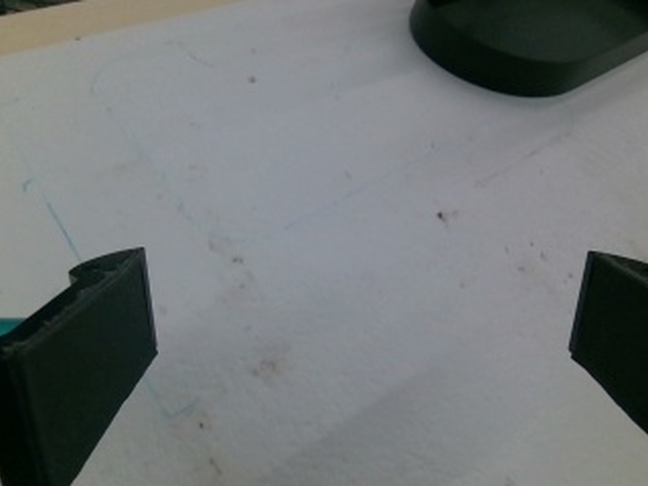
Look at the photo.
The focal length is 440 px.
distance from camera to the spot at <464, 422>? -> 18.4 centimetres
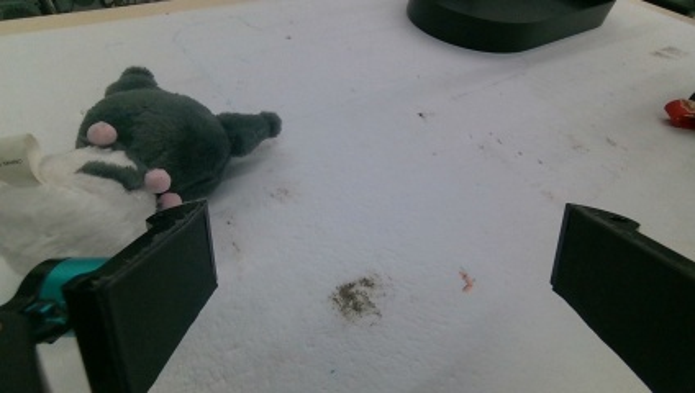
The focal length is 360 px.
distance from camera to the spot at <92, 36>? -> 30.2 centimetres
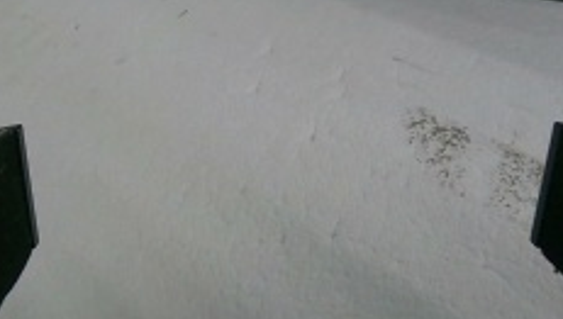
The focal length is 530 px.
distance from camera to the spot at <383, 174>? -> 15.4 centimetres
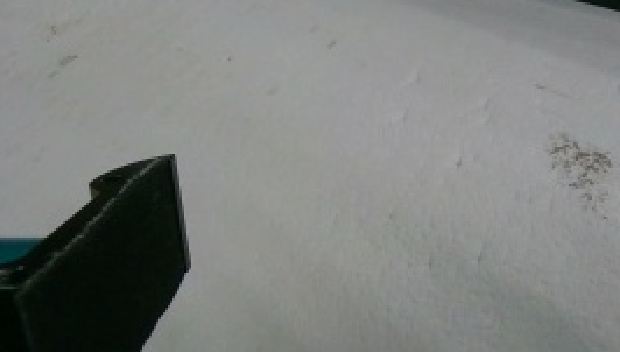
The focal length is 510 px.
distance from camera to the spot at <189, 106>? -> 20.4 centimetres
